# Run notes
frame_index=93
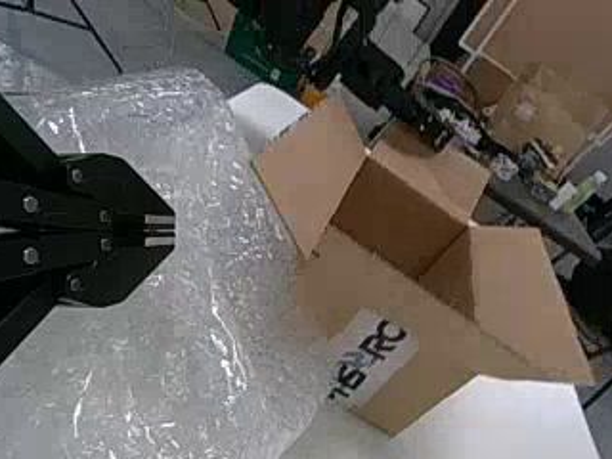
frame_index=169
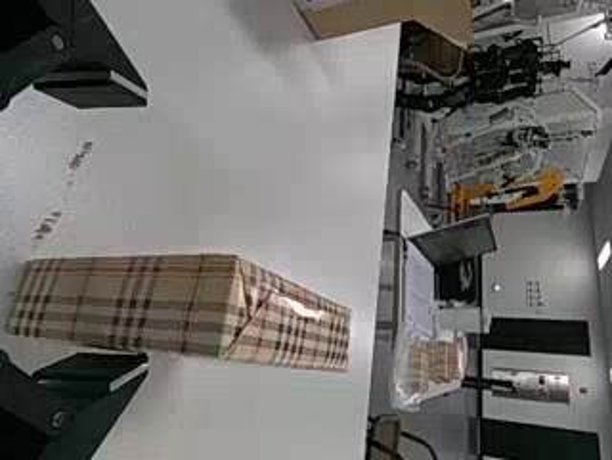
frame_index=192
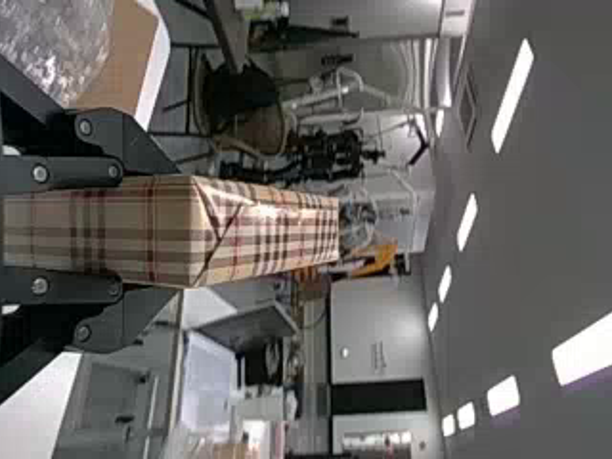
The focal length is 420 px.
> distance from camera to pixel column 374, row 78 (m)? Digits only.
5.08
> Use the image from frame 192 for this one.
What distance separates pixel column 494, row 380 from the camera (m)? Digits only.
4.22
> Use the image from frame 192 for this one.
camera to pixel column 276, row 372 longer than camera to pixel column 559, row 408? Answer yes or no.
no
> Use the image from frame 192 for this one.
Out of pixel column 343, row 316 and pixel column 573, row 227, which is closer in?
pixel column 573, row 227
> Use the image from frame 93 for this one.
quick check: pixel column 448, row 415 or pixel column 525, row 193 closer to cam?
pixel column 448, row 415
